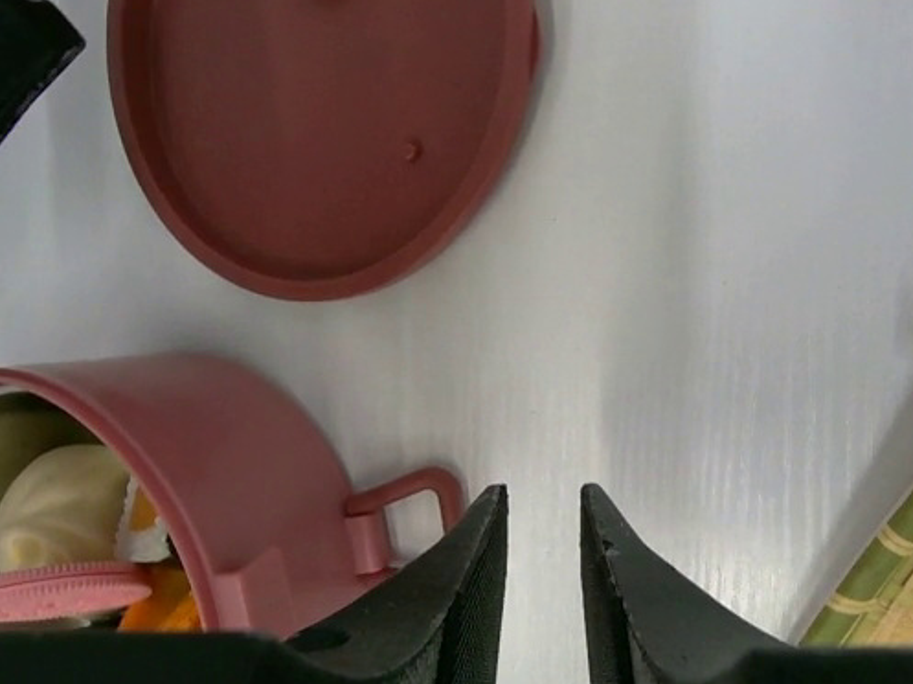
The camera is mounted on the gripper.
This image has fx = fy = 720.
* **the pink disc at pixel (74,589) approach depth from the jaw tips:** 5 millimetres
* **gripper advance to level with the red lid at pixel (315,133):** 122 millimetres
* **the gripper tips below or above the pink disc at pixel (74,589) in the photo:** above
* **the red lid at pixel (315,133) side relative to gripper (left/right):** left
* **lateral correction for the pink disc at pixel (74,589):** 129 millimetres to the left
